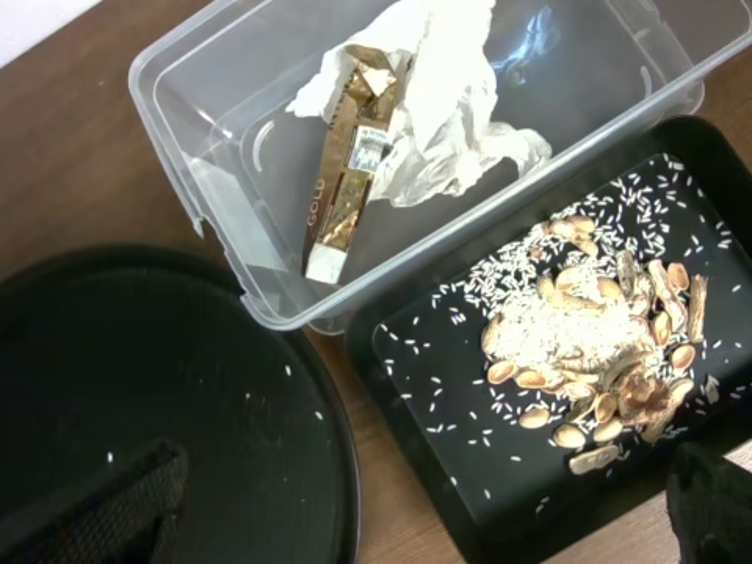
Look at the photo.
**How far in the gripper's pointing direction does the shallow black rectangular tray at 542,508 lie beyond the fingertips in millimetres? Return JSON.**
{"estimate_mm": 171}

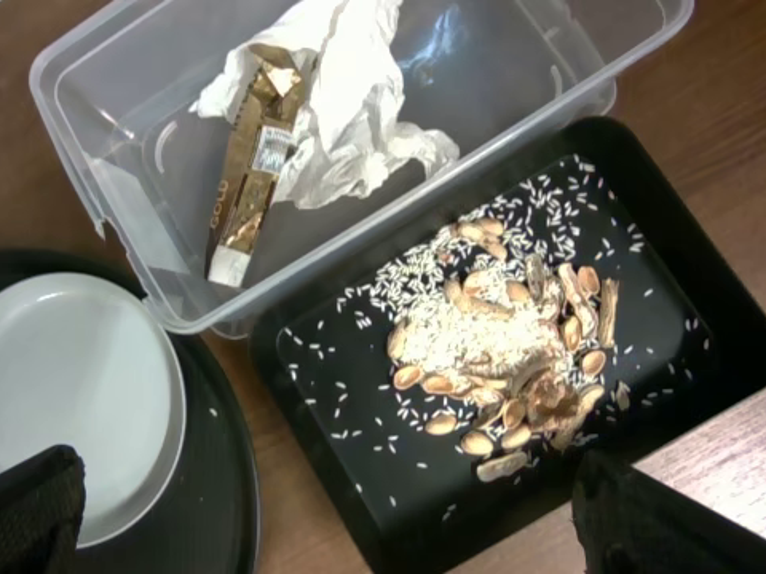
**How far in the gripper's pointing direction does the shallow black rectangular tray at 423,515 lie beyond the fingertips in millimetres? Return JSON.**
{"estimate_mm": 173}

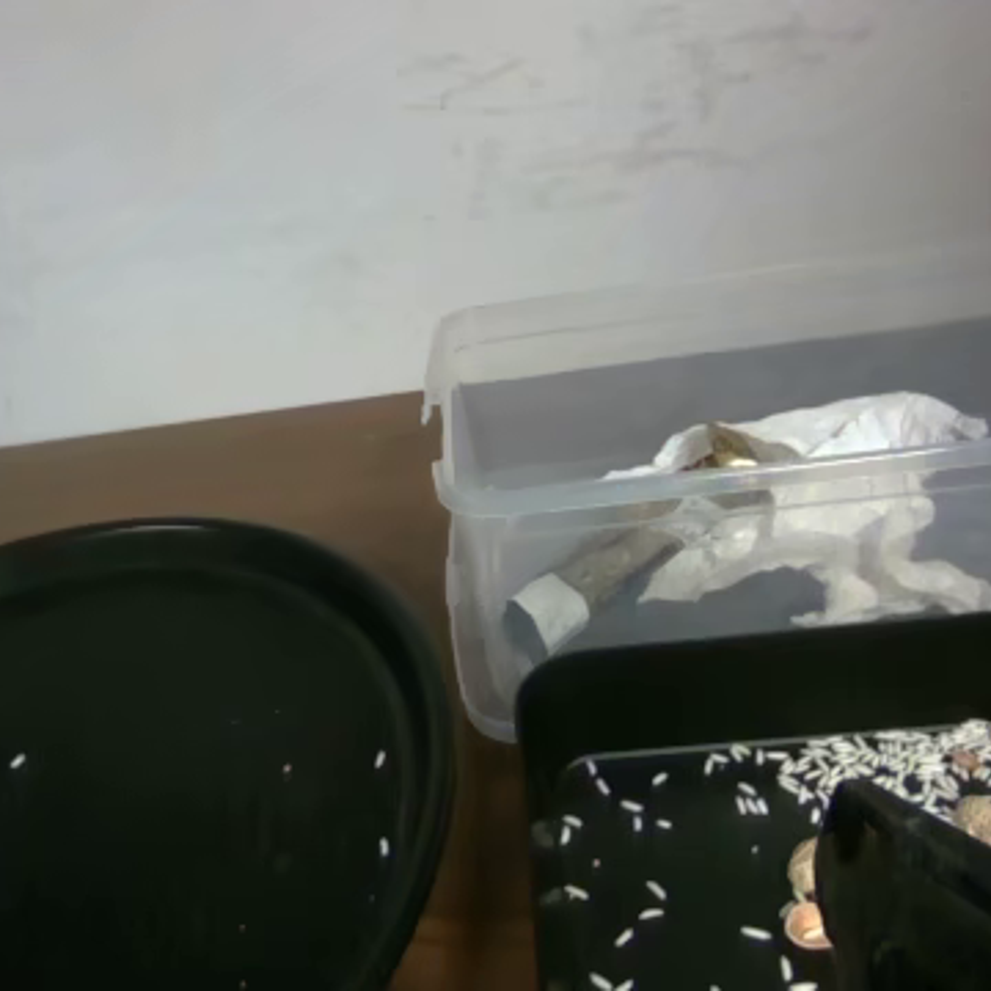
**How far in the gripper's pointing direction does the round black tray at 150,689 lie beyond the fingertips in millimetres? Return JSON.**
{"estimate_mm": 243}

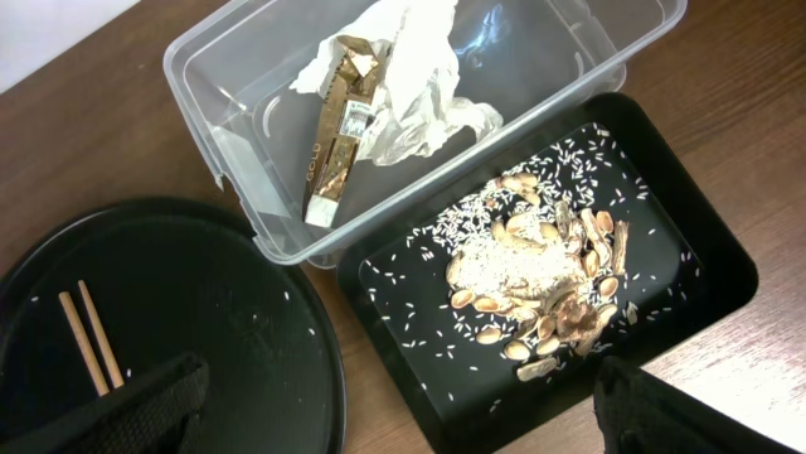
**How far in the gripper's pointing direction does the shallow black rectangular tray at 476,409 lie beyond the fingertips in millimetres? Return JSON.**
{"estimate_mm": 173}

